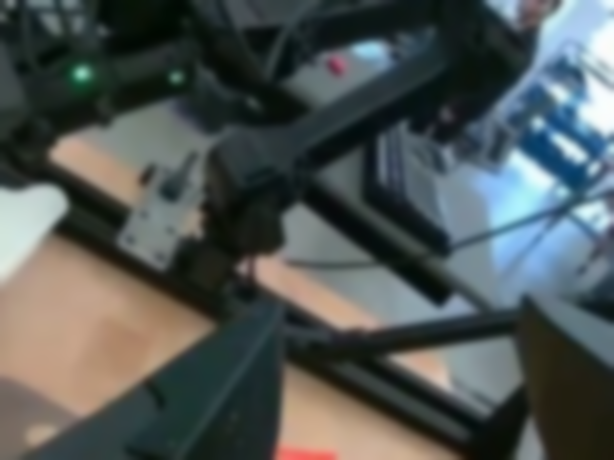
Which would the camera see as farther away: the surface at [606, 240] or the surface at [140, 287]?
the surface at [606, 240]
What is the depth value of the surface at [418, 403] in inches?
28.3 in
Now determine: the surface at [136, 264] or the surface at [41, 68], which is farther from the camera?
the surface at [136, 264]
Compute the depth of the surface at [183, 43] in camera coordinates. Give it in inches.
17.9 in
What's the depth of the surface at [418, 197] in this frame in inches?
39.4 in
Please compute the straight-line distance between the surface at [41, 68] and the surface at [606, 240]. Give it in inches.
211.8 in
